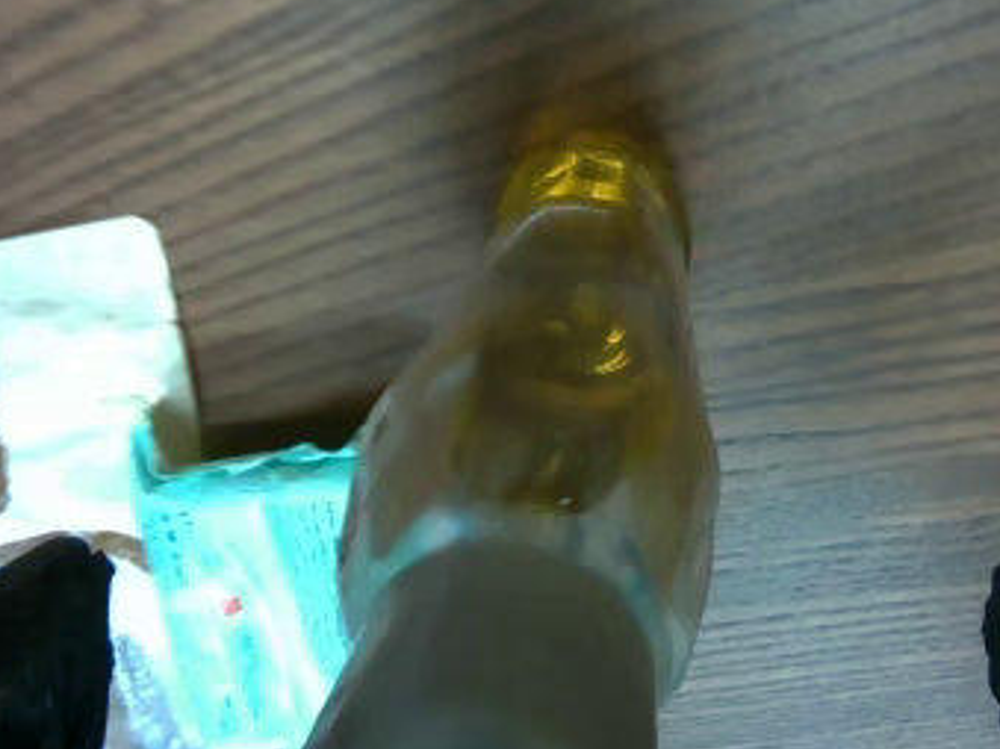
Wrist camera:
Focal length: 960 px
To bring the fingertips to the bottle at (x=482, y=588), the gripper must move 8 millimetres to the left, 8 millimetres up and 7 millimetres back.
